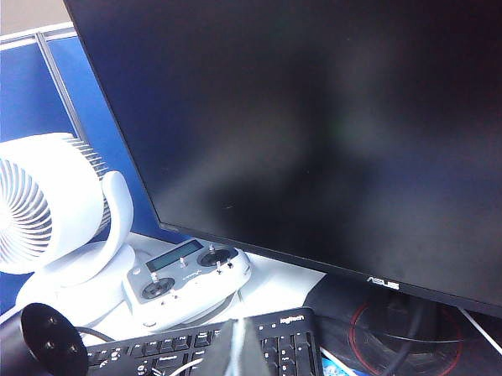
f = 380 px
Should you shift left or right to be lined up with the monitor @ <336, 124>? right
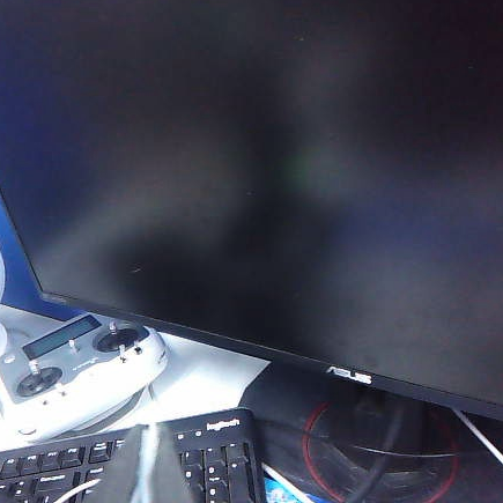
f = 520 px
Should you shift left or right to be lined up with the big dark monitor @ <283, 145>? right
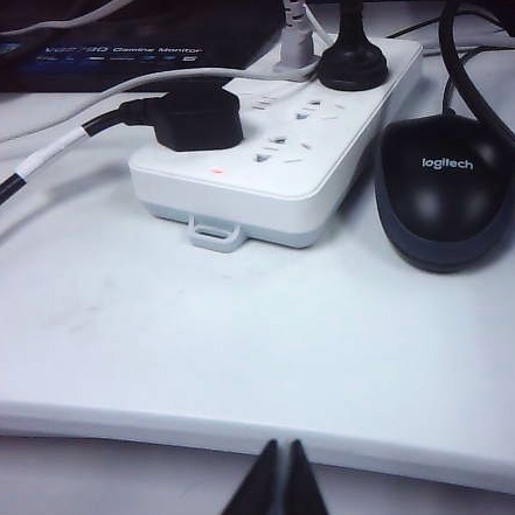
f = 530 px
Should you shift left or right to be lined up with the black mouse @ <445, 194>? right
